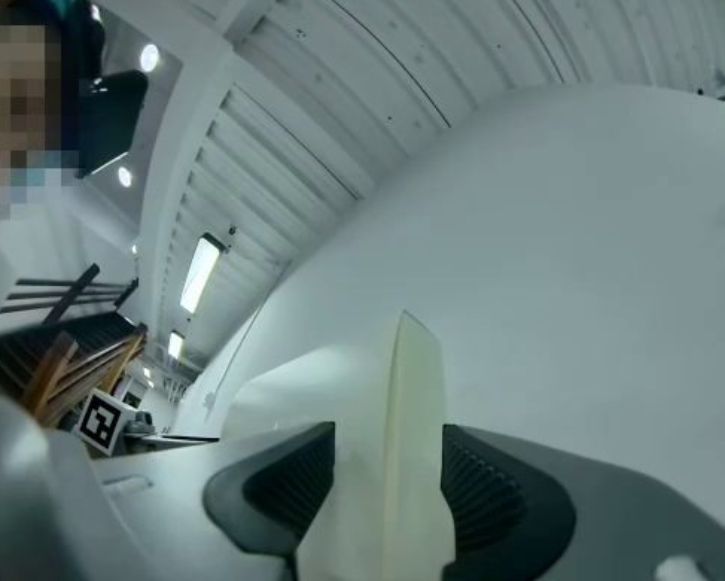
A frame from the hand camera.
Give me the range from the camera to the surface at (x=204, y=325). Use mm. 3003 millimeters.
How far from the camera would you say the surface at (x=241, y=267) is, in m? 2.117 meters.
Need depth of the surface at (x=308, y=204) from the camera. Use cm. 159.0 centimeters.
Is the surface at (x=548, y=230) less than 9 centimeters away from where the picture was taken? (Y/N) N.
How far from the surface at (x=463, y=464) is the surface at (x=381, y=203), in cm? 92.5 centimeters.
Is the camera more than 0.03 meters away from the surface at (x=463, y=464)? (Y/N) Y.
